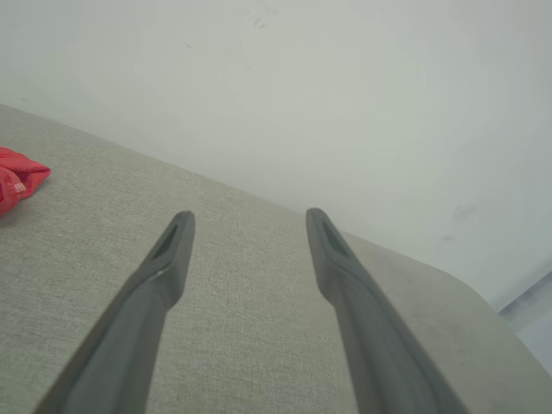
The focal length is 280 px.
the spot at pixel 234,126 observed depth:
59.8 cm
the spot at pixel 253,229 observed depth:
38.7 cm
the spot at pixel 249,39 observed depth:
51.8 cm
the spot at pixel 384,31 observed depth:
54.4 cm
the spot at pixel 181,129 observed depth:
58.7 cm
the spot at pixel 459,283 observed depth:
64.7 cm
